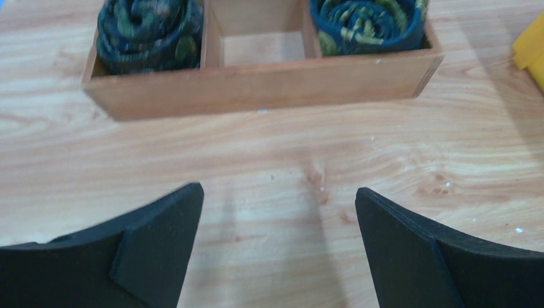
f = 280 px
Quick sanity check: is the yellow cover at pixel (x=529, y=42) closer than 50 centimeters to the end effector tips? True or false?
True.

